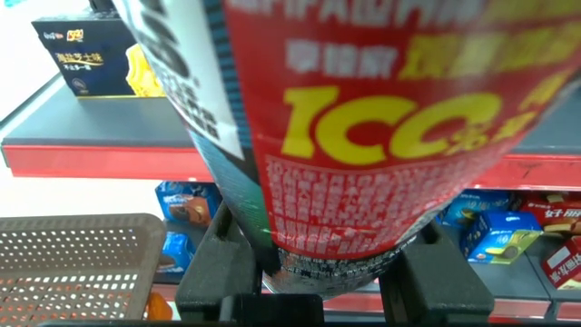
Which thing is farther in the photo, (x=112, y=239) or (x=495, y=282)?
(x=495, y=282)

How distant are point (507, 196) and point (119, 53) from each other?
0.740 m

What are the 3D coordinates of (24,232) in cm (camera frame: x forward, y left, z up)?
(32.3, 28.6, -7.3)

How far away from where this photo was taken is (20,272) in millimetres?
350

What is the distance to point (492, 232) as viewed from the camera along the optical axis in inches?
23.28

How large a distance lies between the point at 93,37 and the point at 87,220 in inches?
8.23

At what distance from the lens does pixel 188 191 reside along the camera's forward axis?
2.132 feet

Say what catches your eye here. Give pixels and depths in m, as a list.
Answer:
- brown cart basket (73, 263): 0.350 m
- red can (381, 136): 0.036 m

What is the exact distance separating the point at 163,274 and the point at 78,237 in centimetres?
33.4

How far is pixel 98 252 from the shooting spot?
1.113 ft

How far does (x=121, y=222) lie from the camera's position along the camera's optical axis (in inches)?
12.75

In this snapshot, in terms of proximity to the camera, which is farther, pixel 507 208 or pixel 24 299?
pixel 507 208

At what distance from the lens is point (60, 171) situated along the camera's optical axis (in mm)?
359

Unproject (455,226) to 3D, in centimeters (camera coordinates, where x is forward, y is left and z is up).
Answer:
(68.1, -37.0, -13.9)

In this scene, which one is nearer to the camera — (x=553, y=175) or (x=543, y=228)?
(x=553, y=175)

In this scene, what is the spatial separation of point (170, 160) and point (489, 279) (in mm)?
657

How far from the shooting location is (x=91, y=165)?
35.5 centimetres

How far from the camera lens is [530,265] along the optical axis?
64.2 centimetres
